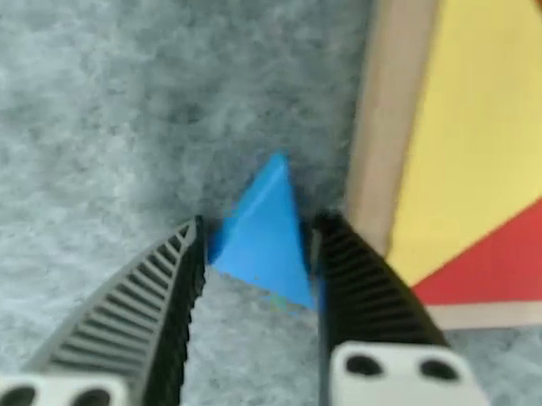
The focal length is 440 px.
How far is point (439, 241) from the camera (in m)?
0.120
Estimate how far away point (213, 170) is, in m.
0.108
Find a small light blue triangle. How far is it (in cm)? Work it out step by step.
Pixel: (265, 234)
Edges: (209, 250), (301, 230)
Span in pixels = sqrt((301 - 209)**2 + (250 - 230)**2) = 94 px
True span ~ 2.5 cm
Depth = focal length * true span / span in pixels = 440 * 2.5 / 94 = 11.7 cm
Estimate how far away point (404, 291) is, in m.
0.092
